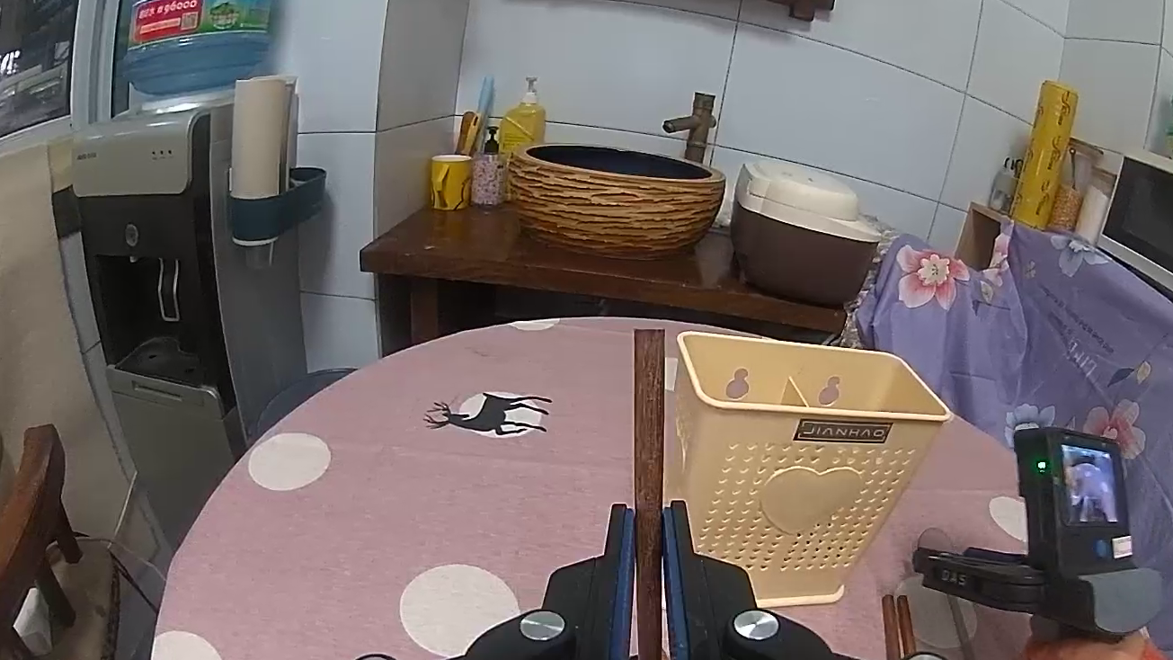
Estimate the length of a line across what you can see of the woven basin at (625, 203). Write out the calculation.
Actual span ≈ 34.1 cm
Opposite edges: (510, 185), (714, 217)
Span in pixels = sqrt((714 - 510)^2 + (217 - 185)^2) = 206 px
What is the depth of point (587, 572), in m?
0.096
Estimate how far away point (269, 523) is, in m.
0.302
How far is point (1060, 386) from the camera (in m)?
0.837
